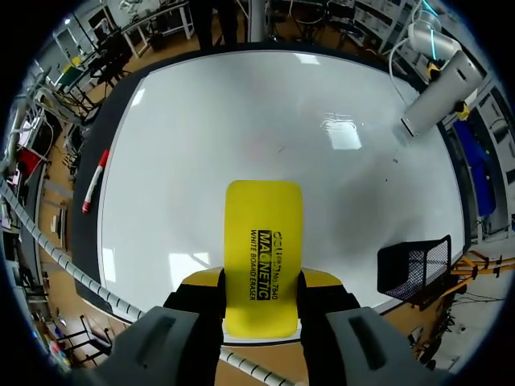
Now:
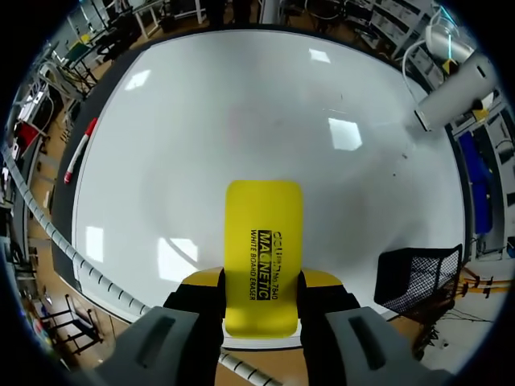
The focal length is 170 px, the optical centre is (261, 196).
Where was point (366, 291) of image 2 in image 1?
[368, 283]
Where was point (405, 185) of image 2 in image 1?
[400, 183]
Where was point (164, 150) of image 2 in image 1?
[179, 172]
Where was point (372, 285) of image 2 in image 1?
[374, 276]
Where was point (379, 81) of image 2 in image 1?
[370, 83]
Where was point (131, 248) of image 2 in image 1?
[156, 262]
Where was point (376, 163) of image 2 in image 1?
[370, 167]
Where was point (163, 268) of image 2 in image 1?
hidden
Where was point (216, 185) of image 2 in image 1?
hidden
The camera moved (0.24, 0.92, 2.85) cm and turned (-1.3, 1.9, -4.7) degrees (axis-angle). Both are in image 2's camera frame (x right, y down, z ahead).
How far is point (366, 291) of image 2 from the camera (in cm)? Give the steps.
Same point in image 1: (368, 283)
Lens distortion: too large to triangulate
Depth: about 15.9 cm
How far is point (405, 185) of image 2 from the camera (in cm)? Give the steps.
Same point in image 1: (400, 183)
Lens distortion: too large to triangulate
Depth: about 19.1 cm
